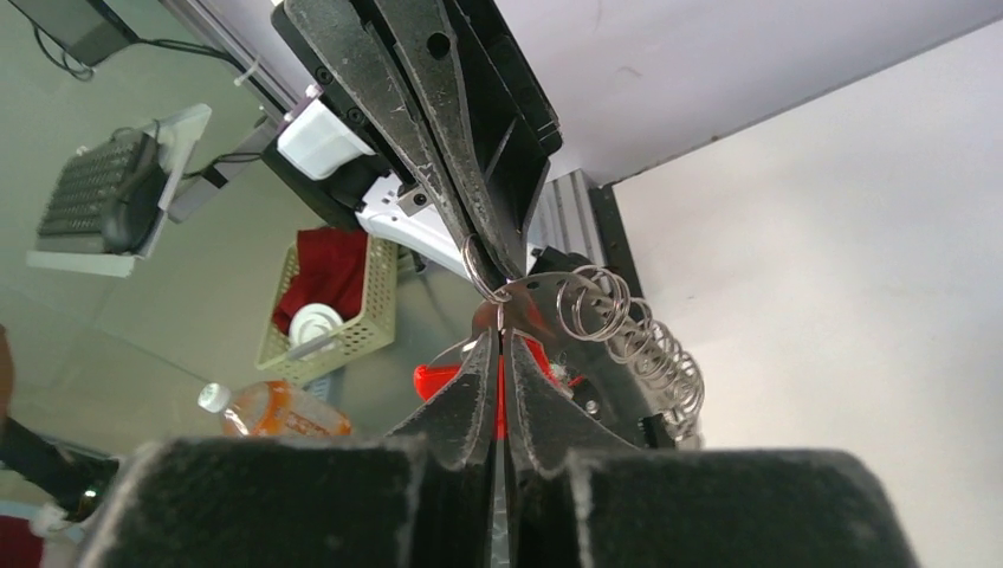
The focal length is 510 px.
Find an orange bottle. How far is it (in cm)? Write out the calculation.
Location: (270, 408)
Endpoints: (202, 407), (336, 410)
Span in the image = √((336 - 202)² + (410 - 407)²) = 134 px
True span ≈ 16.1 cm
Depth = focal length · true span / span in the image = 510 · 16.1 / 134 = 61.3 cm
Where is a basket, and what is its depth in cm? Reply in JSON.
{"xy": [297, 363], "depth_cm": 76.6}
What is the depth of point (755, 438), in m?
0.465
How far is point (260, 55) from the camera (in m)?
0.643
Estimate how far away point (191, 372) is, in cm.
150.5
